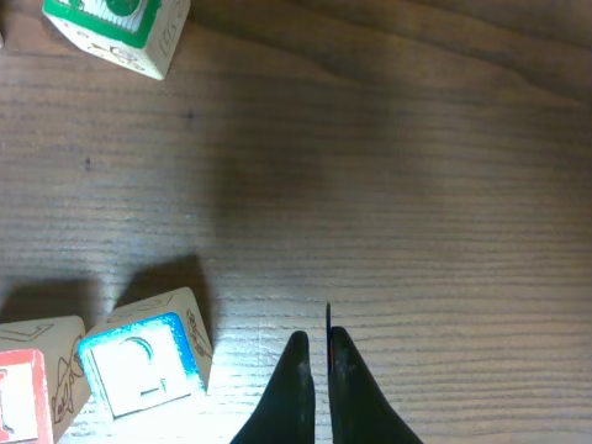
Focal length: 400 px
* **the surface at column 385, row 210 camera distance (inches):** 6.1
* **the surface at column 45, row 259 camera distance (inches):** 5.5
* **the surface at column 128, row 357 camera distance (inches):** 4.6
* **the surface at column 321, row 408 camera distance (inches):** 6.2
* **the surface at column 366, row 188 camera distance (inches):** 6.0
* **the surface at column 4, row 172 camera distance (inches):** 5.3
